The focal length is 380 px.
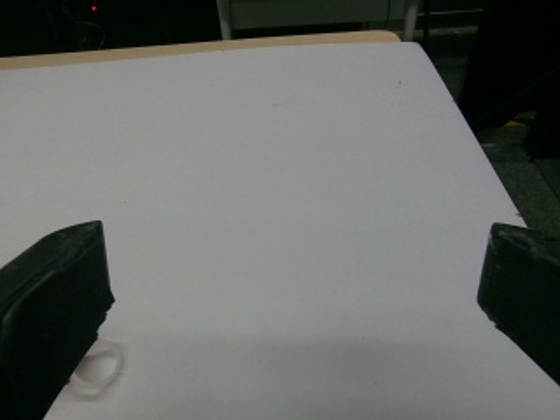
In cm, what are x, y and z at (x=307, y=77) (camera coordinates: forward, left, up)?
(36.0, -2.5, 12.5)

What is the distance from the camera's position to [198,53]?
0.42 m

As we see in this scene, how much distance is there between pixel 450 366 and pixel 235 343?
91 mm

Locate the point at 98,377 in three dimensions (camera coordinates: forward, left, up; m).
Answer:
(0.161, 0.079, -0.073)

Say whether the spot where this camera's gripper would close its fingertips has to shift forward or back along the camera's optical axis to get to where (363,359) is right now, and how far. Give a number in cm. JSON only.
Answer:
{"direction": "forward", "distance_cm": 5.1}

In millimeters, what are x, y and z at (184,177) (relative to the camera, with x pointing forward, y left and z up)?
(260, 66, 22)

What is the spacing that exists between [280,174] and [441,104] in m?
0.15

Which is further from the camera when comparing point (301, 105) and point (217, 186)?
point (301, 105)

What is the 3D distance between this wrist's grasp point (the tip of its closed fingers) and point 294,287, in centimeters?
8.6

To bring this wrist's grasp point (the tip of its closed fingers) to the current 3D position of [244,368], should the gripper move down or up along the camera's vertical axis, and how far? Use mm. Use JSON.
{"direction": "down", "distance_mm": 62}

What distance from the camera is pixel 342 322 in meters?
0.18

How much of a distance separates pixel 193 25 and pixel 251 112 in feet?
5.37

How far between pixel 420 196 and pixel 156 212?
6.43 inches

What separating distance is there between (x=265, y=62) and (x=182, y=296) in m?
0.28

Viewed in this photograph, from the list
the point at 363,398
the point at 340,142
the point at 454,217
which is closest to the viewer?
the point at 363,398

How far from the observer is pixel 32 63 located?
0.47 metres

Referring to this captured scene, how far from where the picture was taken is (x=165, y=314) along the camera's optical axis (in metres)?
0.18

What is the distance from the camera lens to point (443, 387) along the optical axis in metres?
0.15

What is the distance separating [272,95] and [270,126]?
5.3 cm

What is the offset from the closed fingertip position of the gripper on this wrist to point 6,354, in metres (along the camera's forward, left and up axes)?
(-0.060, 0.042, -0.015)

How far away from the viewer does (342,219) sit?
225 mm

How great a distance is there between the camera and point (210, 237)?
0.22 m

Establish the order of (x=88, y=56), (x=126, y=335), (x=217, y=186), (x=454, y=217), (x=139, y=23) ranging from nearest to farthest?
(x=126, y=335)
(x=454, y=217)
(x=217, y=186)
(x=88, y=56)
(x=139, y=23)

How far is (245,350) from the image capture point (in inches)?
6.62

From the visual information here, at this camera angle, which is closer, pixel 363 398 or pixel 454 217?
pixel 363 398

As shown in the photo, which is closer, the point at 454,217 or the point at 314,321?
the point at 314,321

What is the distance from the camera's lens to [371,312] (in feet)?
0.59
